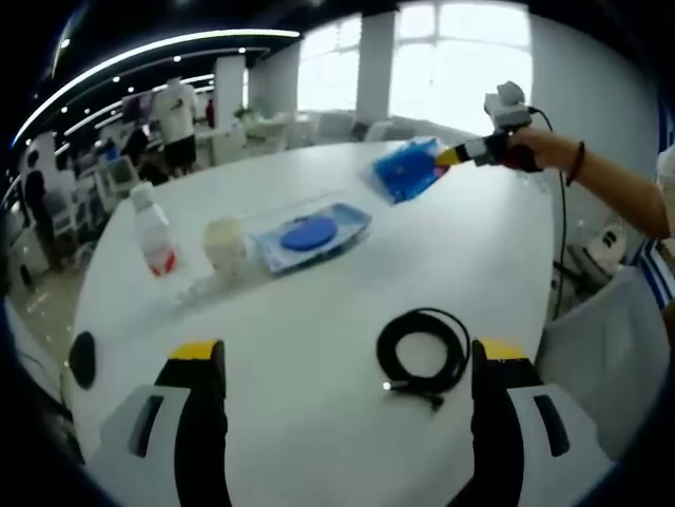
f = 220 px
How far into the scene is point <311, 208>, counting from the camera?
50.5 cm
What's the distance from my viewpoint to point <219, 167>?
82.3 cm
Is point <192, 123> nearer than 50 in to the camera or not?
nope
